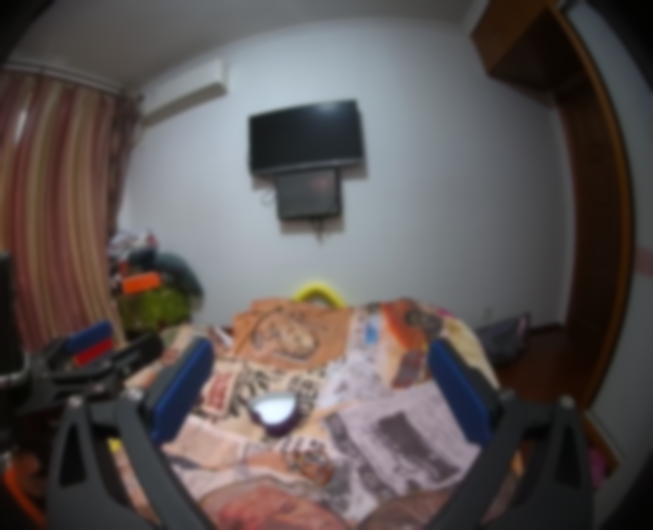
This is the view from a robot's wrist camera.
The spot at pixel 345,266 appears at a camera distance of 1.61 meters.
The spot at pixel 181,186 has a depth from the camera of 1.71 meters.
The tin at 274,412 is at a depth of 0.41 meters.
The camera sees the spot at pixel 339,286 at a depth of 1.64 meters.
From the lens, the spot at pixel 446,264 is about 1.50 meters away.
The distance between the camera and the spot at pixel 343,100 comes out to 1.34 meters.
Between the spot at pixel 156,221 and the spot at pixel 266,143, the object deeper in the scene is the spot at pixel 156,221.
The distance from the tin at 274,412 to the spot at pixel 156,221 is 2.01 meters.
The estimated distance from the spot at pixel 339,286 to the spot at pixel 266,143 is 1.06 meters.
